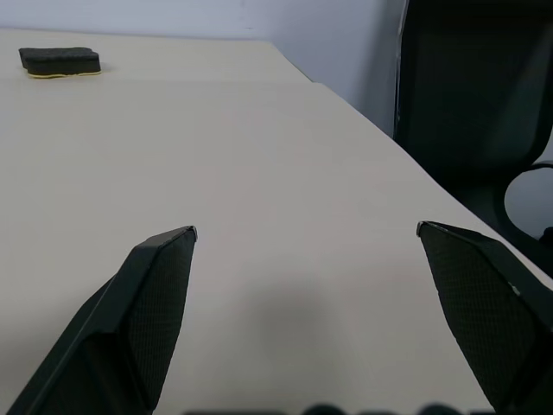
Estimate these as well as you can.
From the look of it, the spot at pixel (495, 332) is 3 inches from the camera.
In camera coordinates, the spot at pixel (499, 201) has a depth of 33 inches.
The spot at pixel (100, 307) lies at a distance from the spot at pixel (453, 304) of about 3 inches.
The real-world distance between the spot at pixel (122, 288) and the spot at pixel (495, 332) is approximately 3 inches.
Between the spot at pixel (502, 250) and the spot at pixel (500, 376), the distance is 1 inch.
Of the spot at pixel (453, 304) and the spot at pixel (100, 307), the one sitting further away is the spot at pixel (453, 304).
